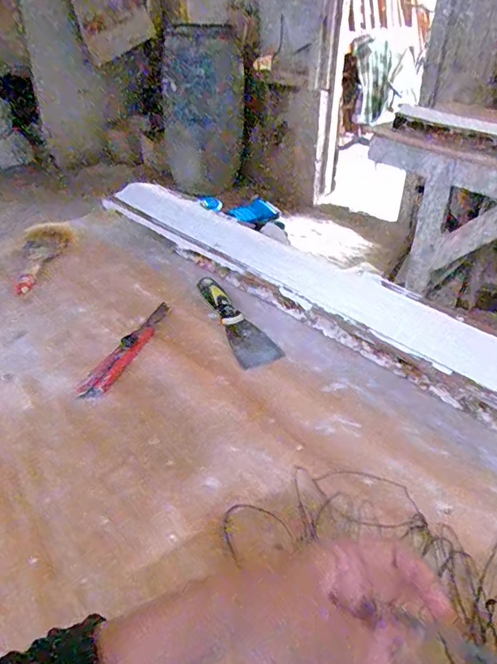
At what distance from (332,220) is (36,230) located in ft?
6.892

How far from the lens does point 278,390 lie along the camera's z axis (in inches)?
22.16

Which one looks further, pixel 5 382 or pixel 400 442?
pixel 5 382

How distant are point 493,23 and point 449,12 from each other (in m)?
0.290

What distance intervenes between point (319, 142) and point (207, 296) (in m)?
2.228

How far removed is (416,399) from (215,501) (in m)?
0.259

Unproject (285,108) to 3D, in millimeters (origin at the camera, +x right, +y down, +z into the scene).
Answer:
(210, -1262, 2702)

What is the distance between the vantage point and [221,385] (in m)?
0.571

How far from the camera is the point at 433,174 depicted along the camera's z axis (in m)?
1.329

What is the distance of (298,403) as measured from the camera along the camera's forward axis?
546 millimetres

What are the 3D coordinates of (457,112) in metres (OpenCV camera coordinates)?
(0.861, -0.903, 1.981)

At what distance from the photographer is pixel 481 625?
366 millimetres

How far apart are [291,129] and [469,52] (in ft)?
3.426

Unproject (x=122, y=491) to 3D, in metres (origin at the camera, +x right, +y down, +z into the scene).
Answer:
(-0.119, 0.150, 0.455)

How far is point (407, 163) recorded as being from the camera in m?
1.396

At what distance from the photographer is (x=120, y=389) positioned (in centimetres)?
55.1

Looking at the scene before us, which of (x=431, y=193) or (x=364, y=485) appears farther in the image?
(x=431, y=193)

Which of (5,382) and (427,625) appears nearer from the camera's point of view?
(427,625)

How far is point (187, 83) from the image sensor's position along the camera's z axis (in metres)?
2.601

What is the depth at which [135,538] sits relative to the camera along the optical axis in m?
0.421

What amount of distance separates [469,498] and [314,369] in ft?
0.704

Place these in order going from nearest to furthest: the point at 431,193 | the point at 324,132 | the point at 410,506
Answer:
1. the point at 410,506
2. the point at 431,193
3. the point at 324,132

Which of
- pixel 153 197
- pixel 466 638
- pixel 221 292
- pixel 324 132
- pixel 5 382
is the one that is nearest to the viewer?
pixel 466 638
